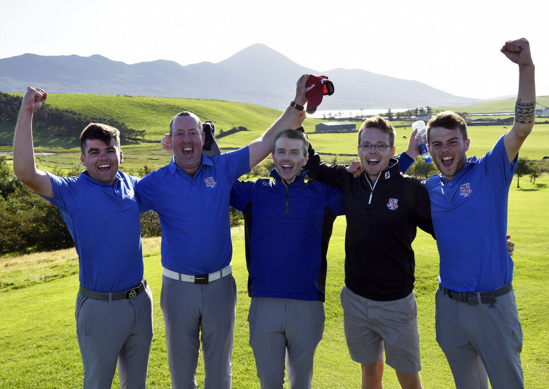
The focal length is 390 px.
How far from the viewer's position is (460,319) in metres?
4.07

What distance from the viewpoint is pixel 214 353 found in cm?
463

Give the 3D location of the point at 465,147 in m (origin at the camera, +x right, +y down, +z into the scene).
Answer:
(2.13, -0.53, 4.32)

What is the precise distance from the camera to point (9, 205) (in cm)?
3153

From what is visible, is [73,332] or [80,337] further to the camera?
[73,332]

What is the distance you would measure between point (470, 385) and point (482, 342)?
564mm

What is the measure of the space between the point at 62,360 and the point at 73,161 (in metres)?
77.3

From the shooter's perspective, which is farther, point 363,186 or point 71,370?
point 71,370

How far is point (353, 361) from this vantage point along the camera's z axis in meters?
6.68

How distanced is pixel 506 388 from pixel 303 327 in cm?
209

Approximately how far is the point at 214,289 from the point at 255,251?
0.66m

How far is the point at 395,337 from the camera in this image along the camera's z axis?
4445 mm

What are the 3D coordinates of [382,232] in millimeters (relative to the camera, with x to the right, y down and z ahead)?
(1217, 424, 4367)

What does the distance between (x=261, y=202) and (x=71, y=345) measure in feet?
17.4

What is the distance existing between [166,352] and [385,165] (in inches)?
204

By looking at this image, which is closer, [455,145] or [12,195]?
[455,145]

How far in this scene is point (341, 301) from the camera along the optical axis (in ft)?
16.1

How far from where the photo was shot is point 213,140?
5.10m

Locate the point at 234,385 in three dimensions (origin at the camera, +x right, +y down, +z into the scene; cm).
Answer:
(-63, 297, 605)

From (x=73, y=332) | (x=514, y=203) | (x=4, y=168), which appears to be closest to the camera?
(x=73, y=332)

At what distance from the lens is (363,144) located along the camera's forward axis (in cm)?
460

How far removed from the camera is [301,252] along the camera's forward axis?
4.47 m

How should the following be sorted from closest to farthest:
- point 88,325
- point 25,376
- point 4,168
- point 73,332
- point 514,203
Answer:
point 88,325
point 25,376
point 73,332
point 514,203
point 4,168
